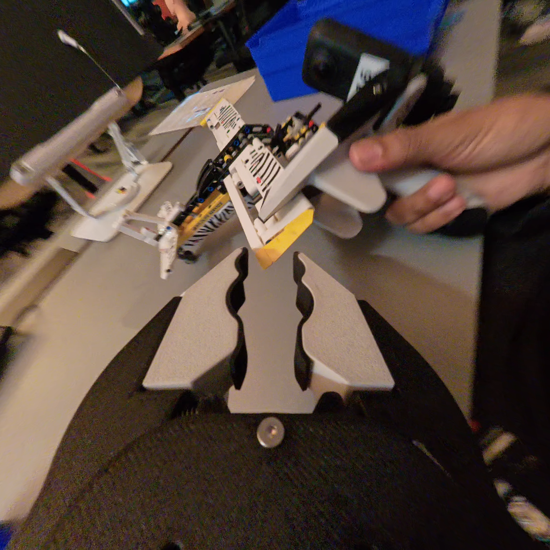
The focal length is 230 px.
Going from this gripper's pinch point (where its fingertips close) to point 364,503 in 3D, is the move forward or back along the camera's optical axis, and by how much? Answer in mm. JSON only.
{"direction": "back", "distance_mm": 112}

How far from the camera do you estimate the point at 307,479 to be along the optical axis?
43mm

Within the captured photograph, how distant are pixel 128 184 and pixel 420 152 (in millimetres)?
565

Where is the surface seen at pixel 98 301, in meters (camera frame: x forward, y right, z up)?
(0.337, -0.257, -0.039)

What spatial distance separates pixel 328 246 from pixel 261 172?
0.102 metres

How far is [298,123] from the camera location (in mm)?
222

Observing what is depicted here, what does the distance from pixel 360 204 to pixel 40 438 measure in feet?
1.261

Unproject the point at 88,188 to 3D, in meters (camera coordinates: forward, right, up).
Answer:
(1.691, -1.365, 0.637)

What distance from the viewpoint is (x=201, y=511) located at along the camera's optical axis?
1.57 inches

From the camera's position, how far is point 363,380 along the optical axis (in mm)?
65

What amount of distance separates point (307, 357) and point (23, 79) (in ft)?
1.708

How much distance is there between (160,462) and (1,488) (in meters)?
0.355

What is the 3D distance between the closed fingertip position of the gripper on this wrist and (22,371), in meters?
0.408

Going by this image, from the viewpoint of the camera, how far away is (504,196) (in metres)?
0.154

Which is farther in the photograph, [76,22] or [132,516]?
[76,22]

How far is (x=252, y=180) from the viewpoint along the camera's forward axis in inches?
7.36

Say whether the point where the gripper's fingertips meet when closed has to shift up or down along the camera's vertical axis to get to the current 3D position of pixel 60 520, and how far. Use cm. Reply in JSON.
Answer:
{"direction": "down", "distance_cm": 5.7}

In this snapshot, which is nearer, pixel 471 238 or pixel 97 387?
pixel 97 387

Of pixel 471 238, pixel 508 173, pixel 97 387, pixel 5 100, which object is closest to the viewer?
pixel 97 387

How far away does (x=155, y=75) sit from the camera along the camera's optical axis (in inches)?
170.87

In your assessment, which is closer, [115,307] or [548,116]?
[548,116]

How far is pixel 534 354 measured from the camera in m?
0.150

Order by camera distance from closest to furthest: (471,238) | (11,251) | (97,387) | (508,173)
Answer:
(97,387), (508,173), (471,238), (11,251)

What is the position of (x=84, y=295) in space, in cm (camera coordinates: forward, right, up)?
(35.9, -29.7, -3.1)

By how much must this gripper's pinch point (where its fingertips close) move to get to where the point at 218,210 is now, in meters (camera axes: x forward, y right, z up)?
(0.100, -0.062, 0.056)

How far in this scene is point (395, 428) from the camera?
0.178ft

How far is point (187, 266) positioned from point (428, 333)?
0.271 m
